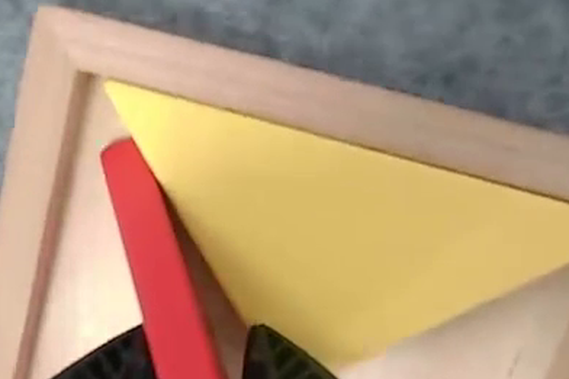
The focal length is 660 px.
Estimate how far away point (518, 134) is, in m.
0.118
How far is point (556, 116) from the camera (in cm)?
12.4
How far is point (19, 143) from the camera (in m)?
0.131
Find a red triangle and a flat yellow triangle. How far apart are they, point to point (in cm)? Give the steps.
Red triangle: at (173, 289), depth ≈ 11.6 cm
Flat yellow triangle: at (360, 237), depth ≈ 12.4 cm
Gap in the image plane ≈ 3.6 cm
Depth gap = 12.4 - 11.6 = 0.8 cm
Total distance = sqrt(gap in the image plane^2 + depth gap^2) = sqrt(3.6^2 + 0.8^2) = 3.7 cm
